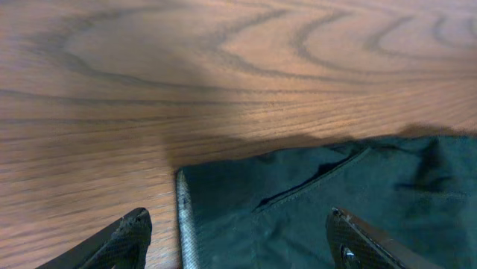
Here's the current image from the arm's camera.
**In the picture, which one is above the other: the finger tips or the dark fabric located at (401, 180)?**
the dark fabric located at (401, 180)

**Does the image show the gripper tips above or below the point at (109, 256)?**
above

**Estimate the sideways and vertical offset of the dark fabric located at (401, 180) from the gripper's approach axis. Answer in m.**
right 0.157m / down 0.070m

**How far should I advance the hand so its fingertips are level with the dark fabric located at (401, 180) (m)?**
roughly 0.120m

